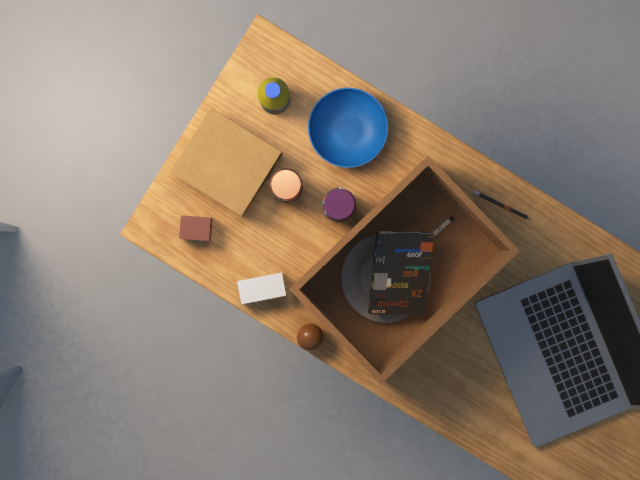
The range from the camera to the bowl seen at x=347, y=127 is ten feet.
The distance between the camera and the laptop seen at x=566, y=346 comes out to ten feet.
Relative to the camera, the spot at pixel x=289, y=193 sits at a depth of ten feet.
